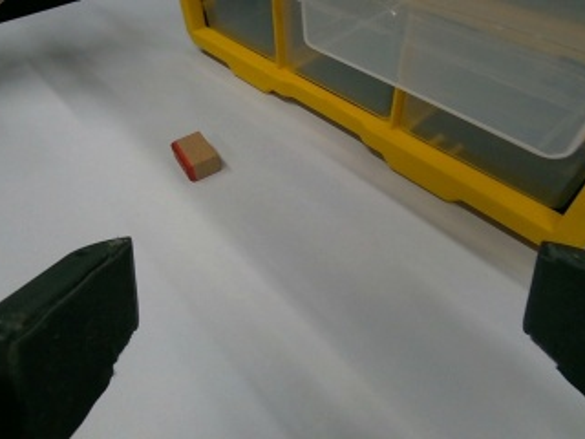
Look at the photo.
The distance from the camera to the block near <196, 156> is 29 centimeters.
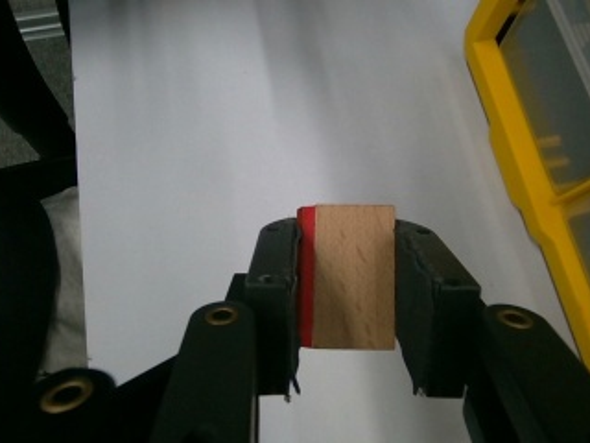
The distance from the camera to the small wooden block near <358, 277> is 8 centimeters.
